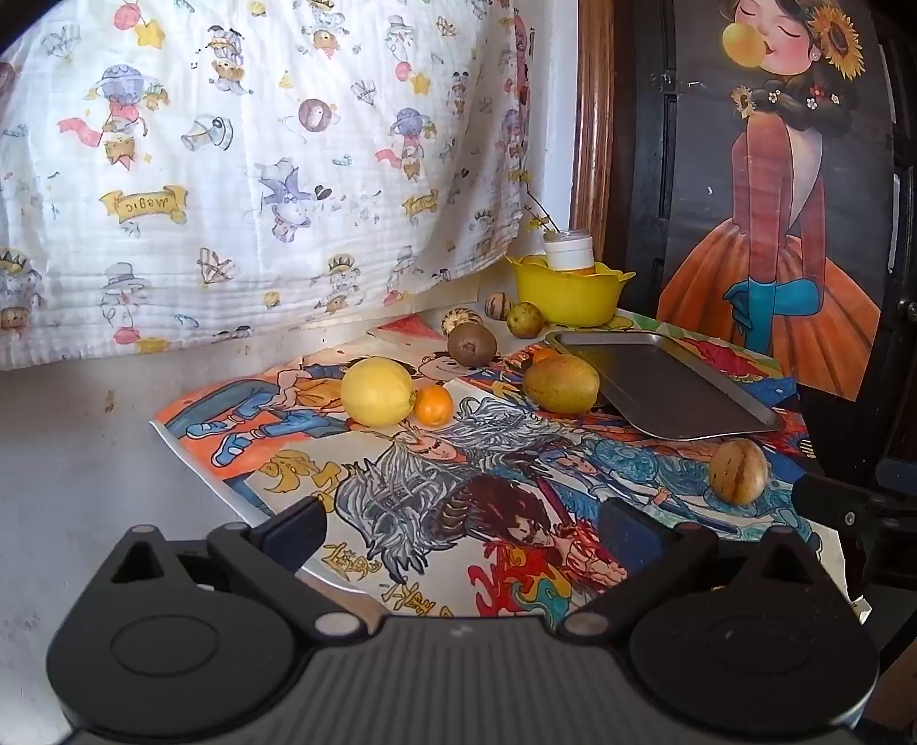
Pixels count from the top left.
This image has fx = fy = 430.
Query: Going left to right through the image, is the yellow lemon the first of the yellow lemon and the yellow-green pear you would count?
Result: yes
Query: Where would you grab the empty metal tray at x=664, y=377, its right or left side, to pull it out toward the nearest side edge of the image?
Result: right
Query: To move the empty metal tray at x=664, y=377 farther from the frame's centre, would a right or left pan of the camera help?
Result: left
